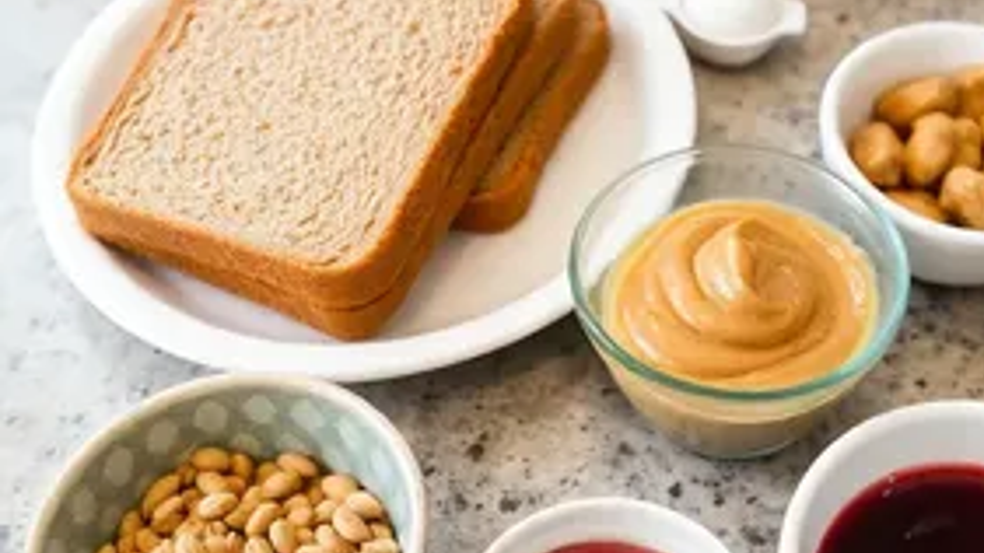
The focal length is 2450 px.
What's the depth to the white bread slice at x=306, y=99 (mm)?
717 mm

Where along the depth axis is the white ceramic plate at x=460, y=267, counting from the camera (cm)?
72.2 cm

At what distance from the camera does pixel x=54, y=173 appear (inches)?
28.2 in

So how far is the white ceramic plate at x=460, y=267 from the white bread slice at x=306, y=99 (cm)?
6.7 cm

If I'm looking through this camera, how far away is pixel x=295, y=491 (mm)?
650 mm

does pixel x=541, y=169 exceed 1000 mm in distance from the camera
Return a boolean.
False

